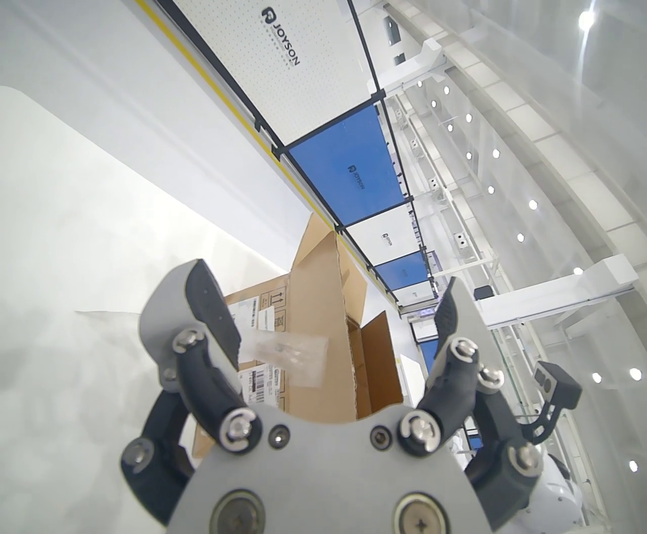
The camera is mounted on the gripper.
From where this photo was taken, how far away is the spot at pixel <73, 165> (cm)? About 28.3 centimetres
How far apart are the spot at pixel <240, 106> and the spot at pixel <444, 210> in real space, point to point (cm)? About 589.2 centimetres
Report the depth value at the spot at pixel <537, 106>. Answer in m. About 4.639 metres
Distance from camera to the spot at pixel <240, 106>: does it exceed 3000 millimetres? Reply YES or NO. NO
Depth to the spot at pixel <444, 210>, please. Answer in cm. About 650.3 centimetres
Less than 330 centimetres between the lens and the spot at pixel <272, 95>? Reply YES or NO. YES
